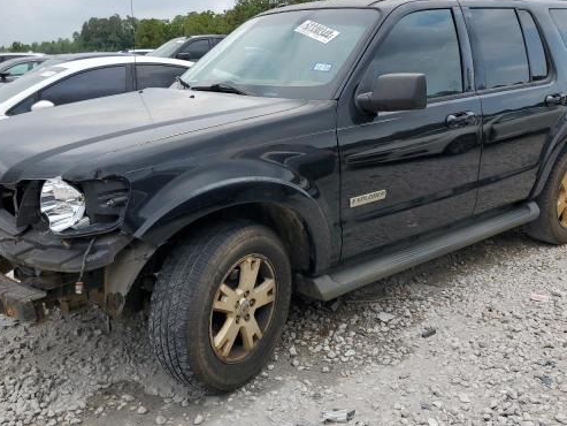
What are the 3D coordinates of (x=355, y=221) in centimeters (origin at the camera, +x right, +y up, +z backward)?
(39, -5, -324)

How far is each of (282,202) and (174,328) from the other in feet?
2.48

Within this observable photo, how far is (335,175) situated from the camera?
3.06 metres

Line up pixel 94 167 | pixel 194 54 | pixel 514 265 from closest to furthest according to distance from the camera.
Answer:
pixel 94 167 < pixel 514 265 < pixel 194 54

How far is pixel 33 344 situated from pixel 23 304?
102 cm

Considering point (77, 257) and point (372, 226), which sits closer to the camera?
point (77, 257)

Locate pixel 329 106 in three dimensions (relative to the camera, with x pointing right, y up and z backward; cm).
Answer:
(24, 55, -306)

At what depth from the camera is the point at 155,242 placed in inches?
98.4

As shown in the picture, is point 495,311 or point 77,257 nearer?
point 77,257

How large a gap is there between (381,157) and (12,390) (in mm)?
2215

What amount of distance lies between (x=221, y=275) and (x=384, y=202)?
3.66ft

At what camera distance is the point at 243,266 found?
2.82m

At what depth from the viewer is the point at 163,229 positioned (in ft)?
8.16

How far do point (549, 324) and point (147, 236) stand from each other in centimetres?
248

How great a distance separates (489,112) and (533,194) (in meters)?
1.00

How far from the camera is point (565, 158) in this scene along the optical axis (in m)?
4.59

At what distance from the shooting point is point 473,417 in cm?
275

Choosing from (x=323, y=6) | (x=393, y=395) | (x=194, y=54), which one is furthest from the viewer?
(x=194, y=54)

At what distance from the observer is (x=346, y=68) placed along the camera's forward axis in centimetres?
318

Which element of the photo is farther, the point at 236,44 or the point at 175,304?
the point at 236,44

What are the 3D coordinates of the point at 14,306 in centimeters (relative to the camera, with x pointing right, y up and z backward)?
(-114, -40, -259)

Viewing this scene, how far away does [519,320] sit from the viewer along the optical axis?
143 inches

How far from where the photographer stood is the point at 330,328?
3.56 metres
